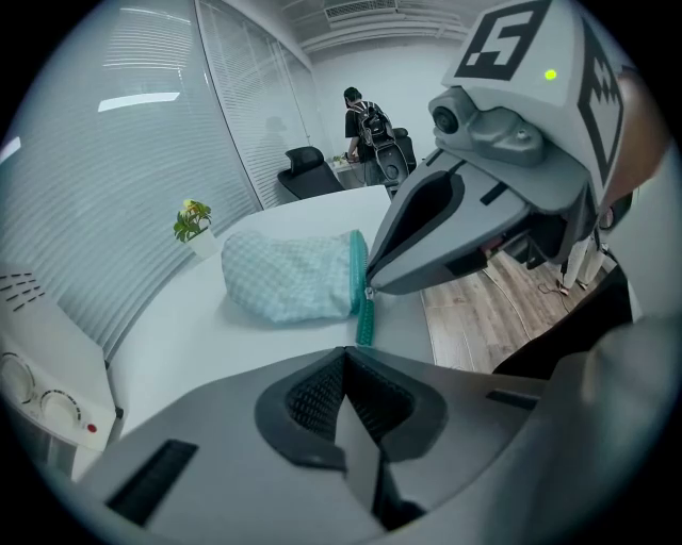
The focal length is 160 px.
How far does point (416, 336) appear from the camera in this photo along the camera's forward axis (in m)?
0.12

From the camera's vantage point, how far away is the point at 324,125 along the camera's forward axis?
181.0 cm

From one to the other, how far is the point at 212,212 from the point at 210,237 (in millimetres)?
226

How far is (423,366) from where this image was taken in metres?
0.07

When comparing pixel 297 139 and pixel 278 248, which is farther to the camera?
pixel 297 139

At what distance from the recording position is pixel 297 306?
5.77 inches

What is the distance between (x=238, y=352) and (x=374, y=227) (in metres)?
0.26

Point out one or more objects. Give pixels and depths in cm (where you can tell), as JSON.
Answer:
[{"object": "slider", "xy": [371, 293]}, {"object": "mint checked fabric pouch", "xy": [288, 279], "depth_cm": 18.2}]

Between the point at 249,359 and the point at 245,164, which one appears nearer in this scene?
the point at 249,359

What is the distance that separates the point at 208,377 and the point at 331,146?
2785mm

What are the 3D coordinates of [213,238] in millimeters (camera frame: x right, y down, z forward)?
(-349, -87, 361)

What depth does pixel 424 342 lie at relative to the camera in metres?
0.11

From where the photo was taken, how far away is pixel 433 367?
0.216 feet

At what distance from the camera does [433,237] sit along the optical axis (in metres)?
0.08

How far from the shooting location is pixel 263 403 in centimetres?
4.2

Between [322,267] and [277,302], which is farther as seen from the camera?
[322,267]

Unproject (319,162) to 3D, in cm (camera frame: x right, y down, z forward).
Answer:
(-17.5, -80.5, 104.6)

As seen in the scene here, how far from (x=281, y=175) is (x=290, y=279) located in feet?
3.11
